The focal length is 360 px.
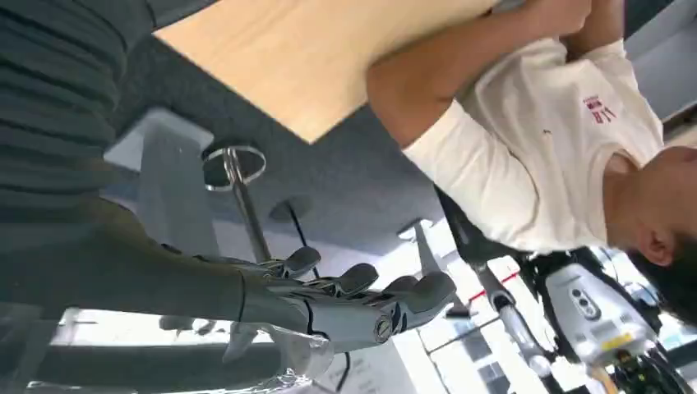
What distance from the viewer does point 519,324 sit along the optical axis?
1.62m

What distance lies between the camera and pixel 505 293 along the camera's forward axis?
168.0 cm

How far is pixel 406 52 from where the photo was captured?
1.686 ft

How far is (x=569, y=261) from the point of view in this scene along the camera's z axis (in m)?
1.52

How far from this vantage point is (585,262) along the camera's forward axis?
59.14 inches

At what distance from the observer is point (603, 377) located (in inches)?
54.98
